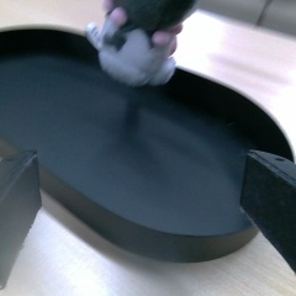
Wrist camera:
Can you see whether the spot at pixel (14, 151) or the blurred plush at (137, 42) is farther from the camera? the blurred plush at (137, 42)
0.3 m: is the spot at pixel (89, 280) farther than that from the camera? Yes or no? no
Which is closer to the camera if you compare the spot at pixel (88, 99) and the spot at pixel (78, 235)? the spot at pixel (78, 235)
